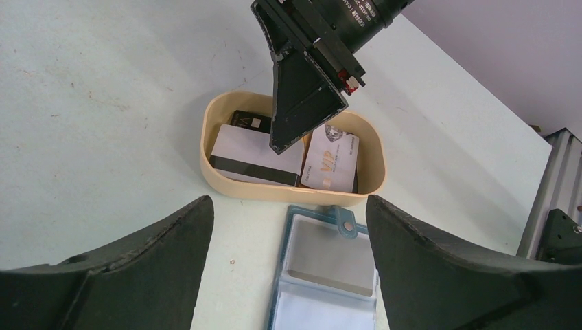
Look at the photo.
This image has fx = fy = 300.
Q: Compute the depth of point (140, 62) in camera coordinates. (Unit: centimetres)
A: 32.3
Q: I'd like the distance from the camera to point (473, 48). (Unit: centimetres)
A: 55.5
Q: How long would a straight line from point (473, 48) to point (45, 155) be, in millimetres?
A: 670
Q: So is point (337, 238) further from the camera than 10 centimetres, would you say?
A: Yes
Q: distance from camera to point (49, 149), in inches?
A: 10.1
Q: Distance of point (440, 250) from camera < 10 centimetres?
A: Yes
